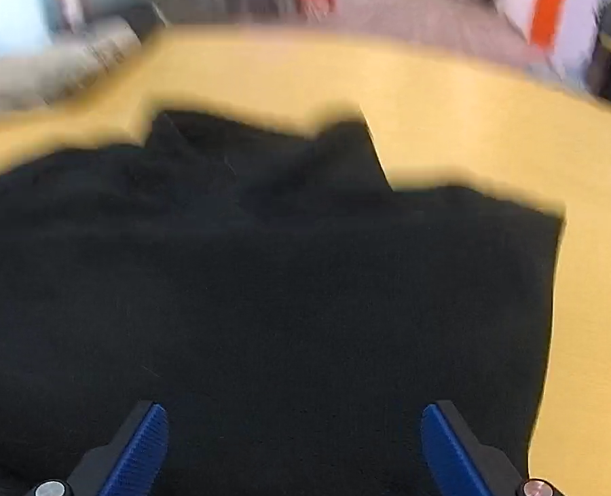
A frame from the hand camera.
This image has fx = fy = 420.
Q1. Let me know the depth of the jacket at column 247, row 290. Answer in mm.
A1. Its depth is about 177 millimetres.

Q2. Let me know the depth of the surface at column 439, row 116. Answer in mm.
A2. Its depth is about 414 millimetres.

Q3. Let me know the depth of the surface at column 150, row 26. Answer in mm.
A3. Its depth is about 689 millimetres.

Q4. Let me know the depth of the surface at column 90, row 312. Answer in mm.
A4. Its depth is about 165 millimetres.

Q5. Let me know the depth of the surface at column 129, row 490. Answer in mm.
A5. Its depth is about 75 millimetres.

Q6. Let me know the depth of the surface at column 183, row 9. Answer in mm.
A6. Its depth is about 3137 millimetres.

